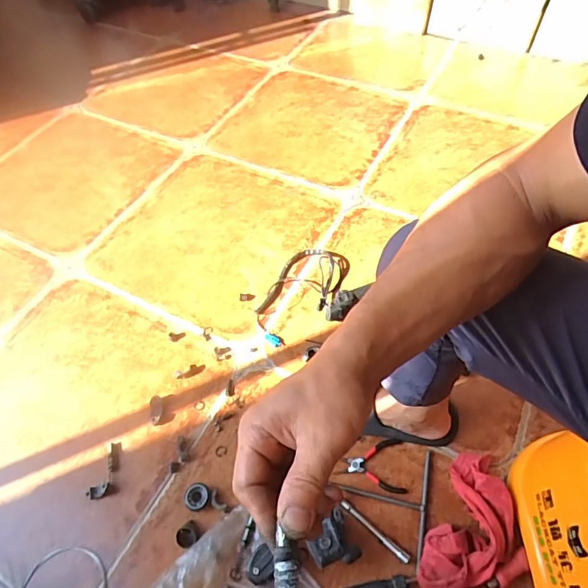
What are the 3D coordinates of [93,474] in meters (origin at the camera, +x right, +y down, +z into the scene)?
(-0.330, 0.297, 0.719)

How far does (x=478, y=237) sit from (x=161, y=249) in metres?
0.801

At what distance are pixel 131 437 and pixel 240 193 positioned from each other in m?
0.610

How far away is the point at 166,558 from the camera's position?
2.137 feet

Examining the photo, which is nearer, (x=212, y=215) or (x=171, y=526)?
(x=171, y=526)

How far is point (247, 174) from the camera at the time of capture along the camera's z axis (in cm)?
110.7

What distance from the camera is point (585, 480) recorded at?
518mm

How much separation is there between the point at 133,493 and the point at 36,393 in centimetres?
27.8

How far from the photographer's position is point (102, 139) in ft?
3.987

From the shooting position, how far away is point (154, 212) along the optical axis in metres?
1.047

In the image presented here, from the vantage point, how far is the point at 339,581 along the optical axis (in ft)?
2.064

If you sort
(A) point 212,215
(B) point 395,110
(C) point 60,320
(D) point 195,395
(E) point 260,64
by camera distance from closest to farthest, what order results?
(D) point 195,395, (C) point 60,320, (A) point 212,215, (B) point 395,110, (E) point 260,64

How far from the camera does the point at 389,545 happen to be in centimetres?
64.4

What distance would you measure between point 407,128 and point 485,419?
774 mm

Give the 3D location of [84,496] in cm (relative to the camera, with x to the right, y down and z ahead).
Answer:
(-33.8, 32.6, 70.2)

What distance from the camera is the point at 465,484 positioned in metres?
0.672

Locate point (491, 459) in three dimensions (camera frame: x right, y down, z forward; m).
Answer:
(0.319, 0.267, 0.706)

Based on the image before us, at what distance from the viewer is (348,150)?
1140 mm

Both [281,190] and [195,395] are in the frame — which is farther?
[281,190]

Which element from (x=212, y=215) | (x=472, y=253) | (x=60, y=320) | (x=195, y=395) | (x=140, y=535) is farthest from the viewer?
(x=212, y=215)

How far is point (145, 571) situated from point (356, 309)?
585 millimetres

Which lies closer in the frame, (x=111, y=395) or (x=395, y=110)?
(x=111, y=395)

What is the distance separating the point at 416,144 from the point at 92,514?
107.3 centimetres
